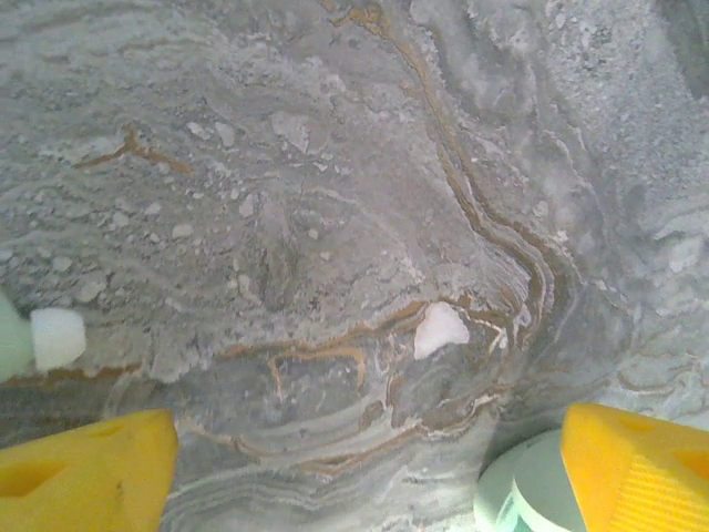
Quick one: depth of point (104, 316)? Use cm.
9.6 cm
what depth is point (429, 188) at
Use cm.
12.5 cm
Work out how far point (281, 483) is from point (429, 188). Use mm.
96 mm
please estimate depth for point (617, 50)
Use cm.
14.5 cm
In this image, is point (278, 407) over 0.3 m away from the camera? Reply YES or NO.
NO
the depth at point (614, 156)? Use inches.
6.2 in
